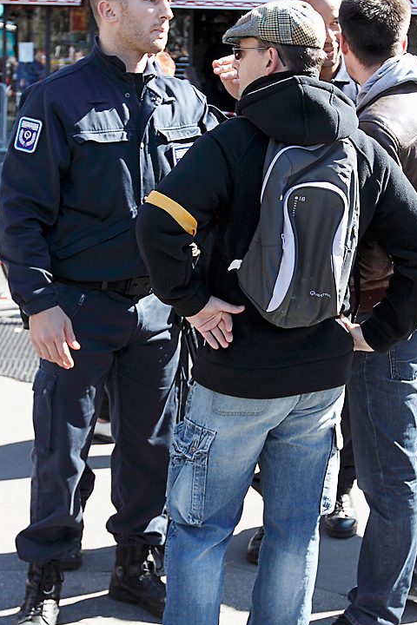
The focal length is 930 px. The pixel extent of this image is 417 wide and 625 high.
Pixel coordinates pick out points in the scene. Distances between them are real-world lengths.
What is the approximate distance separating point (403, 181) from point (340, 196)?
0.39 m

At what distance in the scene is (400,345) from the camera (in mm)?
2966

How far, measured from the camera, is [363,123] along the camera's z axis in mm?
2822

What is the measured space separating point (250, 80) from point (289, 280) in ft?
1.75

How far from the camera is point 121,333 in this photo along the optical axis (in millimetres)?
3139

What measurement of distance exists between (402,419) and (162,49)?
149 centimetres

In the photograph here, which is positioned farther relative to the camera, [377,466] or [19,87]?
[19,87]

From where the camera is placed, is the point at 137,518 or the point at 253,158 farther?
the point at 137,518

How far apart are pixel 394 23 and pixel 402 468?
1413 millimetres

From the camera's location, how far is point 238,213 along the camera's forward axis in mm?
2336

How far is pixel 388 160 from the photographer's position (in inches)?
99.8

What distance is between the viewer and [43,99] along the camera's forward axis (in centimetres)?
299

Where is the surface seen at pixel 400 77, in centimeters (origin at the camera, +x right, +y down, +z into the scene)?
(60, -73, 290)

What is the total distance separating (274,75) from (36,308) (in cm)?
111

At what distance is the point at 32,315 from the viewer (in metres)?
2.96

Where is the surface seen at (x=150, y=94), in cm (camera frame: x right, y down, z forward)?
(-20, -76, 322)

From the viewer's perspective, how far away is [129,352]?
10.7 ft

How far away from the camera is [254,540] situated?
3680 millimetres

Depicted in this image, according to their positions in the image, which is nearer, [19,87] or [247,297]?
[247,297]

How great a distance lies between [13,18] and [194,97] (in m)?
18.4

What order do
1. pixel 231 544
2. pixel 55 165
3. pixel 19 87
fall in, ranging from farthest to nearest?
pixel 19 87 → pixel 231 544 → pixel 55 165

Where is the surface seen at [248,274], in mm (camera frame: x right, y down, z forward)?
(99, -95, 2346)

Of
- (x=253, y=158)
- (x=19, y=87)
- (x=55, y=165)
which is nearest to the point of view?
(x=253, y=158)
